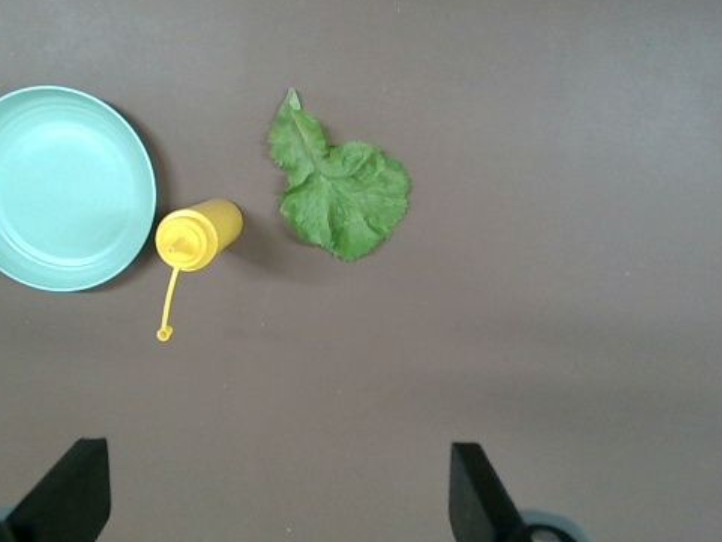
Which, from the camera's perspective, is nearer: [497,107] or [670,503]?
[497,107]

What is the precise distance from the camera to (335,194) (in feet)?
1.829

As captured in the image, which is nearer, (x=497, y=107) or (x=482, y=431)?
(x=497, y=107)

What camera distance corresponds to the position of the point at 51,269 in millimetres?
562

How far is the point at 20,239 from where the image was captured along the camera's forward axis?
1.842 feet

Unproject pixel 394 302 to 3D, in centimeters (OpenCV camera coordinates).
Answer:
(3.3, 3.1, 59.5)

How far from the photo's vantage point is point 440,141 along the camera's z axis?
562mm

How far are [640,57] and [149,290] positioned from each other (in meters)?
0.528

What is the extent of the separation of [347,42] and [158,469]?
0.487m

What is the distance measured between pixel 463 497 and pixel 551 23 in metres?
0.517

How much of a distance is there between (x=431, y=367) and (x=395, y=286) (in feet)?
0.308

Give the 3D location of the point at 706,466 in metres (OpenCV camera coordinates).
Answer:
(0.363, 0.205, 0.642)

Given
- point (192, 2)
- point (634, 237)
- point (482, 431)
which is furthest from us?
point (482, 431)

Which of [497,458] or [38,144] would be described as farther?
[497,458]

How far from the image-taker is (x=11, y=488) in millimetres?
627

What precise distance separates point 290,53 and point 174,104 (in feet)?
0.402

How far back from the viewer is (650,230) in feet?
1.923

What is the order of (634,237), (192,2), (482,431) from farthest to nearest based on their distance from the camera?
1. (482,431)
2. (634,237)
3. (192,2)

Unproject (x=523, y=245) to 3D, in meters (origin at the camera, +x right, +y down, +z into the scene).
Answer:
(0.160, -0.026, 0.586)

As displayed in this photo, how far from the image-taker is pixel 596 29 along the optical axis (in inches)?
21.39

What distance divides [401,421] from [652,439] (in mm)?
263

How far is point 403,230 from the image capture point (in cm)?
58.0

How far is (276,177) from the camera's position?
0.565 metres
